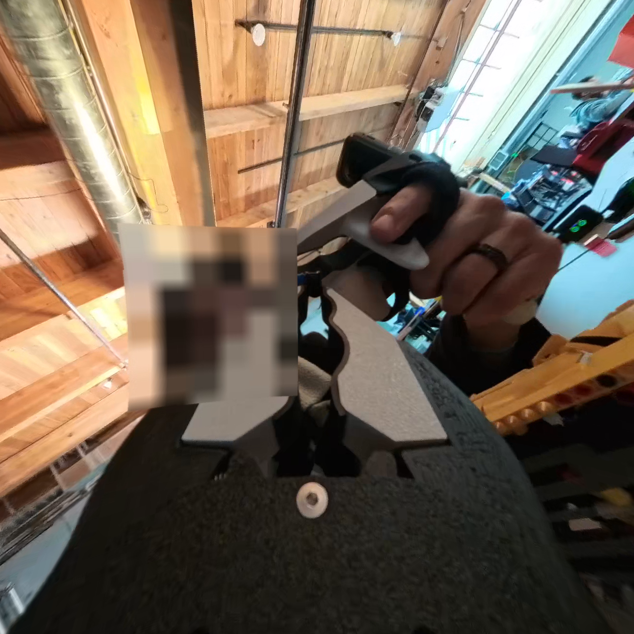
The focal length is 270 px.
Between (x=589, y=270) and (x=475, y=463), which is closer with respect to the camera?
(x=475, y=463)

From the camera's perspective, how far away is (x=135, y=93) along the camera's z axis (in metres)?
1.57

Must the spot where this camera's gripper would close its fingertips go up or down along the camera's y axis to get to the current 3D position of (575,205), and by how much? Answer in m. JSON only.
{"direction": "up", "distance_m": 0.703}

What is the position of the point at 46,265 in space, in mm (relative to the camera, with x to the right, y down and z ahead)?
(-2423, -460, 2381)

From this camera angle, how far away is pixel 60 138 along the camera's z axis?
4.433 feet

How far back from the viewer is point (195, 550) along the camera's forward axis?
4.3 cm

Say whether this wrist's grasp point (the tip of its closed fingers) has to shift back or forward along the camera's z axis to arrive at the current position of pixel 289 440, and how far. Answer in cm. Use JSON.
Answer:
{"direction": "back", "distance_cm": 7.7}

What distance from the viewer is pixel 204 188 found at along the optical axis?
7.112 ft

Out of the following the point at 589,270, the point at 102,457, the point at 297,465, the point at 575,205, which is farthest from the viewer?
the point at 102,457

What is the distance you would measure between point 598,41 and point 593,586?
7.11 meters

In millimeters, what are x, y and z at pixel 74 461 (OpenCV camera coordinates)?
(-3727, 2223, 4093)

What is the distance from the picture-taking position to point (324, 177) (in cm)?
453.3

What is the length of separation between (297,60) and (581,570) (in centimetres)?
322.6

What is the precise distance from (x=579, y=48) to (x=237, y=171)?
566.1cm

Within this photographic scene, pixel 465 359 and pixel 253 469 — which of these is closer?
pixel 253 469

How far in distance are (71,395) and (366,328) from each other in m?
4.34

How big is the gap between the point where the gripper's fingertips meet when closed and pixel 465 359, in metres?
0.21

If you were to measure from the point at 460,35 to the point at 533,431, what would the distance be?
5.89 meters

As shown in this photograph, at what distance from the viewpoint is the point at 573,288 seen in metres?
0.49

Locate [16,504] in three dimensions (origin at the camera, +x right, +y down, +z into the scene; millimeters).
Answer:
(-4355, 2719, 3853)

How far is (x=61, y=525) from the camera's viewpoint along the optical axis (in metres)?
4.47

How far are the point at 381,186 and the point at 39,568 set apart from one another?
719.8cm

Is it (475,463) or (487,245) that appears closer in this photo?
(475,463)

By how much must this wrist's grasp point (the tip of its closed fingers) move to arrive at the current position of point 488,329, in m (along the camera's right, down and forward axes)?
(0.152, 0.026, 0.082)

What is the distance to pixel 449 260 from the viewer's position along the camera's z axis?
163mm

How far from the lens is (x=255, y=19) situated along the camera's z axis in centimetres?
224.1

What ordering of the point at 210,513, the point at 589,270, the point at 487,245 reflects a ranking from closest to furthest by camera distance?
the point at 210,513
the point at 487,245
the point at 589,270
